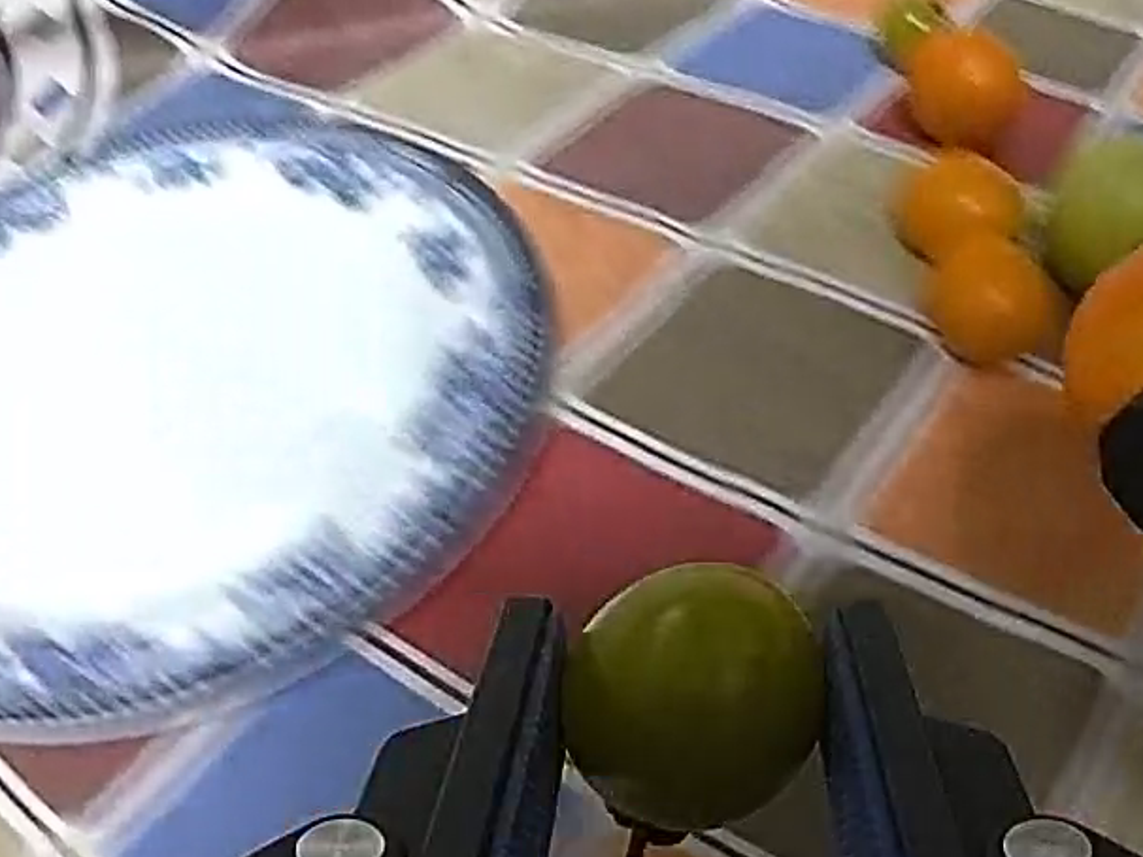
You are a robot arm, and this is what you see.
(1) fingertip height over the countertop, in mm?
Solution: Around 81 millimeters.
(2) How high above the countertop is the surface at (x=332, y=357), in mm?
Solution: Around 0 millimeters.
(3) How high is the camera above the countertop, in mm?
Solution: Around 193 millimeters.
